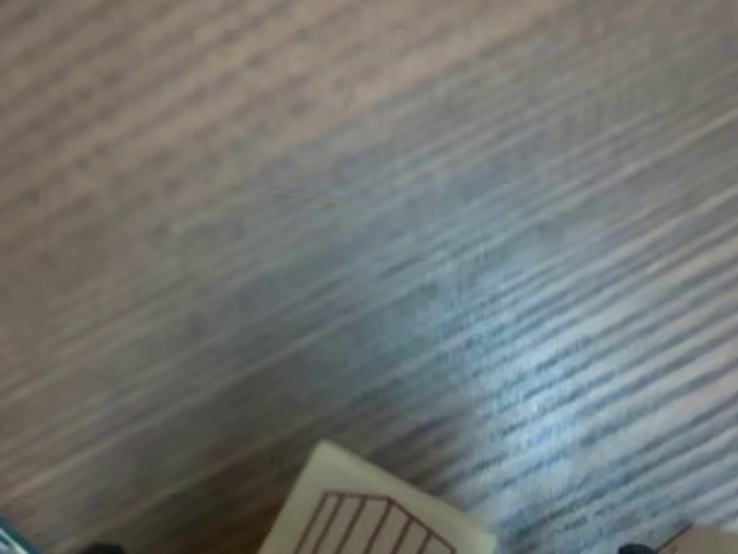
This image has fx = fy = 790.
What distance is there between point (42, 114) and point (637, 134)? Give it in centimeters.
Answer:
12.2 centimeters.
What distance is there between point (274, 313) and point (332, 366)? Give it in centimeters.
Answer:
1.5 centimeters.
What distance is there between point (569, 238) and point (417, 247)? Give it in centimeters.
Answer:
2.9 centimeters.
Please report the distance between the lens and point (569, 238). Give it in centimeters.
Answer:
15.3 centimeters.
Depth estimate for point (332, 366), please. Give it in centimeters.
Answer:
14.9 centimeters.
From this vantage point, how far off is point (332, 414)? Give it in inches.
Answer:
5.8 inches.
